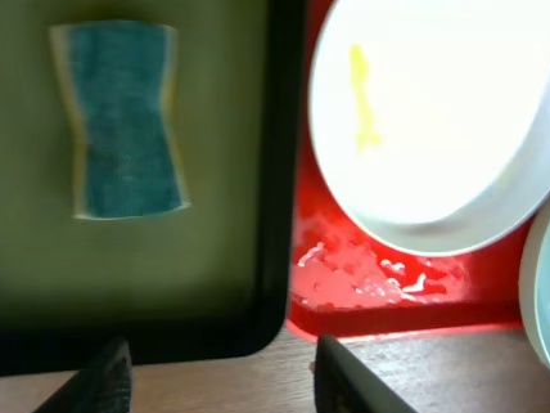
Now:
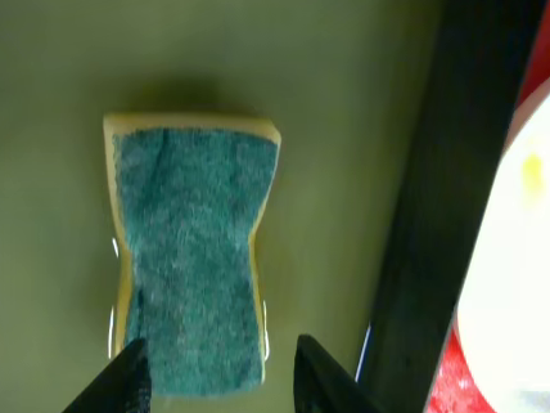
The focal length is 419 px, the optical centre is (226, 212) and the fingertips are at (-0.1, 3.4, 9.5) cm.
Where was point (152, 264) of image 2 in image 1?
[94, 118]
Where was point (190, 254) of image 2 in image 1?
[119, 109]
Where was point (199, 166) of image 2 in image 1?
[120, 45]
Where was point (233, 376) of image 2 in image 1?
[161, 199]
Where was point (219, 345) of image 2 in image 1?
[146, 176]
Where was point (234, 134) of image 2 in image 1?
[141, 23]
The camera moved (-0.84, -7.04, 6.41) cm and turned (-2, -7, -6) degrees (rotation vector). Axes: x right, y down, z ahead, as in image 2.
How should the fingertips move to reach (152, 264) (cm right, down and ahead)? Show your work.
Same point in image 1: (94, 118)
Lens distortion: small
Without the rotation = (94, 118) rotated by (2, 7, 6) degrees = (158, 95)
Parallax in y = 95 - 264 = -169 px
Pixels from centre = 95 - 212 = -117 px
Depth = (focal length × move down - pixels from centre × move ahead) / parallax = (419 × (-7.04) - (-117) × 6.41) / (-169) = (-2949.76 - (-749.97)) / (-169) = -2199.79 / (-169) = 13.0 cm
Right of the camera = (x - centre x) × depth / focal length = (152 - 226) × 13.0 / 419 = -2.3 cm
Down from the camera = (y - centre y) × depth / focal length = (264 - 212) × 13.0 / 419 = 1.6 cm
From the fingertips = (right, down, depth) - fingertips = (-2.3, 1.6, 13.0) - (-0.1, 3.4, 9.5) = (-2.2, -1.8, 3.5) cm
If I closed now, would that point be between the fingertips? no
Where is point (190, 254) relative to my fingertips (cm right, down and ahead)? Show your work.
Same point in image 1: (119, 109)
Lens distortion: small
Without the rotation = (119, 109) rotated by (2, 7, 6) degrees = (183, 88)
Parallax in y = 88 - 254 = -166 px
Pixels from centre = 88 - 212 = -124 px
Depth = (focal length × move down - pixels from centre × move ahead) / parallax = (419 × (-7.04) - (-124) × 6.41) / (-166) = (-2949.76 - (-794.84)) / (-166) = -2154.92 / (-166) = 13.0 cm
Right of the camera = (x - centre x) × depth / focal length = (190 - 226) × 13.0 / 419 = -1.1 cm
Down from the camera = (y - centre y) × depth / focal length = (254 - 212) × 13.0 / 419 = 1.3 cm
From the fingertips = (right, down, depth) - fingertips = (-1.1, 1.3, 13.0) - (-0.1, 3.4, 9.5) = (-1.0, -2.1, 3.5) cm
If I closed now, would that point be between the fingertips? no
